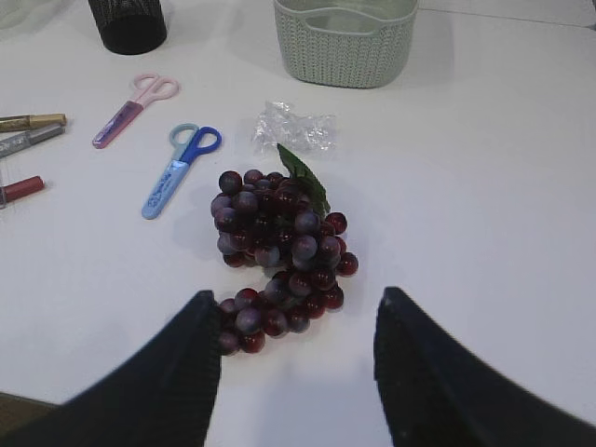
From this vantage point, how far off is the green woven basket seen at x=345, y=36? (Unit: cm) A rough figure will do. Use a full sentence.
Measured from the camera, the green woven basket seen at x=345, y=36 is 46 cm away.
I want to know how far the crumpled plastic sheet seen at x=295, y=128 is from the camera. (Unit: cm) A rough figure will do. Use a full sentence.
The crumpled plastic sheet seen at x=295, y=128 appears at a camera distance of 49 cm.
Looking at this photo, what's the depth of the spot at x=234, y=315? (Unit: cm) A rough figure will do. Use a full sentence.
From the lens, the spot at x=234, y=315 is about 34 cm away.
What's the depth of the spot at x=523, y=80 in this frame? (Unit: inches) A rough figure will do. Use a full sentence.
The spot at x=523, y=80 sits 21 in from the camera.
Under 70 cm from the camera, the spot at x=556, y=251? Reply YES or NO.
YES.
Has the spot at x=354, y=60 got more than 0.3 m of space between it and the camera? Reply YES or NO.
YES.
